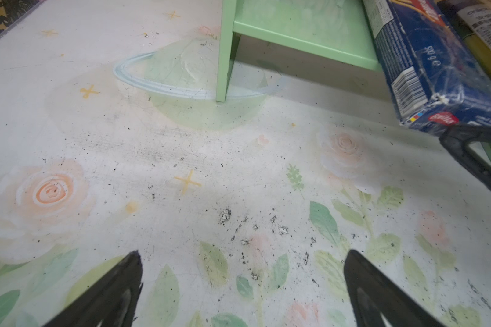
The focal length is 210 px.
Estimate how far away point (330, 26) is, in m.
0.230
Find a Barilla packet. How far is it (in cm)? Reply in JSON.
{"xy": [442, 88], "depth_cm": 15.7}
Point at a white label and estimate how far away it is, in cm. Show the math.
Pixel: (378, 12)
Edges: (365, 9), (387, 2)
Apparent size = √((387 - 365)² + (9 - 2)²) = 23 px
Actual size ≈ 2.7 cm
Depth = focal length · actual size / apparent size = 210 · 2.7 / 23 = 24.7 cm
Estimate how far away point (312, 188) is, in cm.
26.6
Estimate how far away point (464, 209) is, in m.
0.287
